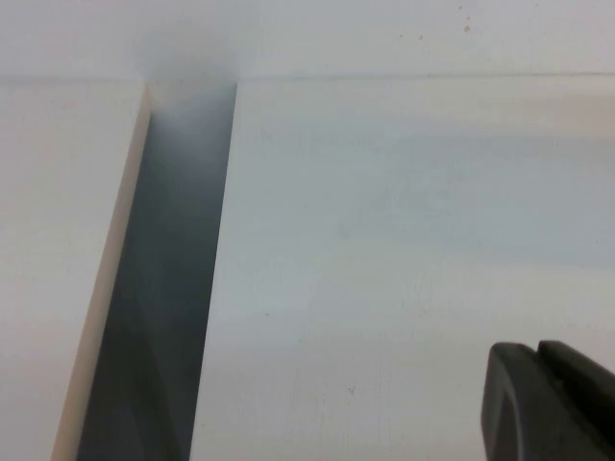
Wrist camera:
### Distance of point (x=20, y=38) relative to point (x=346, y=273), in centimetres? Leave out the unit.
40.6

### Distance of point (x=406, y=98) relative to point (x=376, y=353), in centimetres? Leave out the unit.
29.9

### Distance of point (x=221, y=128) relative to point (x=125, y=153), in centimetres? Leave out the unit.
16.0

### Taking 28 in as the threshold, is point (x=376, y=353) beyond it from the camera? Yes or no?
No.

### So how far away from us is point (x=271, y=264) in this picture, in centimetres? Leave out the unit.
35.2

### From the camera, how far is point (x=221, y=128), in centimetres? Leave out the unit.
60.3

